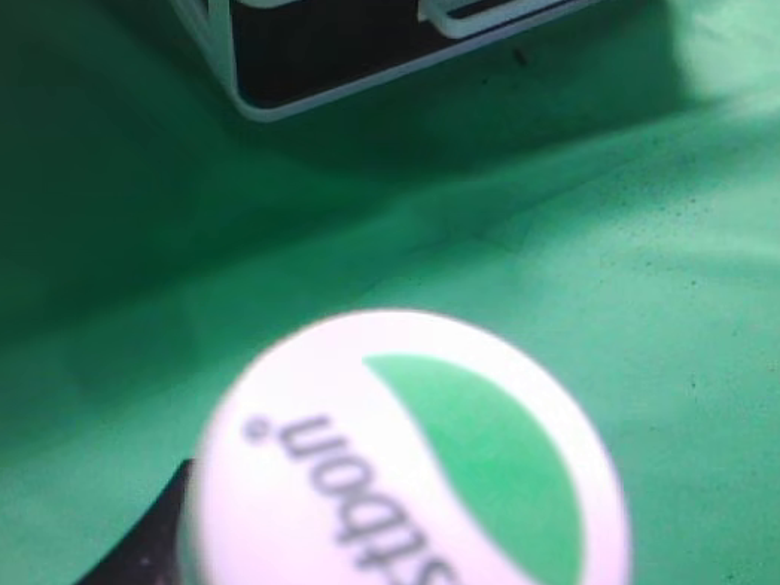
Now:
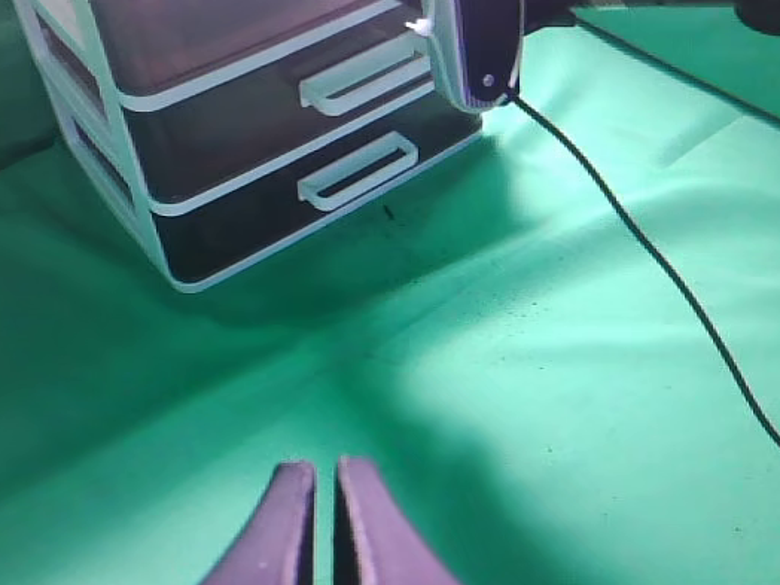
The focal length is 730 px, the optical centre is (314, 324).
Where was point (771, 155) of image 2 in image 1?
out of view
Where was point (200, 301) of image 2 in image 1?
[270, 134]
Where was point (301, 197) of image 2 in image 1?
[421, 15]
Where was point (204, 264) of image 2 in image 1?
[283, 85]
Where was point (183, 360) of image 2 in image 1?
[245, 206]
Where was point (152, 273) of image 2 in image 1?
[213, 87]
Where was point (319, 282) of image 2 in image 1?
[424, 133]
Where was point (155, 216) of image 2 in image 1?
[233, 4]
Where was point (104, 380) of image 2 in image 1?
[145, 215]
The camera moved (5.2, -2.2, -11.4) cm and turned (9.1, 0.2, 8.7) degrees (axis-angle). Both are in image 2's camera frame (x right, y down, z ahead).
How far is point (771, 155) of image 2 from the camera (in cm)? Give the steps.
Same point in image 1: out of view, so can't triangulate
Depth by eye ≈ 68.5 cm
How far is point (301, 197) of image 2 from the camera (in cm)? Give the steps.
Same point in image 1: (421, 15)
Lens distortion: small
With the camera's turn undone = (421, 15) rotated by (-9.1, -0.2, -8.7) degrees = (376, 132)
Disparity in x = 376 - 301 = 75 px
Pixels from centre = 376 - 314 = 62 px
Depth = (focal length · move right - pixels from centre · move ahead) / disparity = (730 · 5.2 - 62 · (-11.4)) / 75 = (3796 - (-706.8)) / 75 = 4502.8 / 75 = 60.0 cm
